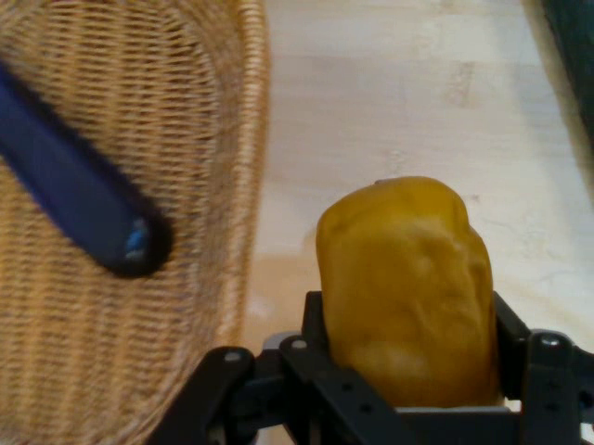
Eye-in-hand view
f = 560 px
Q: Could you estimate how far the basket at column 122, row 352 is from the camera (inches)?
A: It's roughly 12.4 in from the lens.
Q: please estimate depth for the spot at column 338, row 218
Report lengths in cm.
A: The spot at column 338, row 218 sits about 15.9 cm away.
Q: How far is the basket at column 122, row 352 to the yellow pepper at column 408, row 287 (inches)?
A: Looks like 8.6 in.
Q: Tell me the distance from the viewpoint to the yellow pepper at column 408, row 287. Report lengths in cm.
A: Approximately 14.6 cm.
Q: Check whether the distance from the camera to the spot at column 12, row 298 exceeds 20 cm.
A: Yes.
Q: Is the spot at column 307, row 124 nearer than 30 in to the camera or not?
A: Yes.
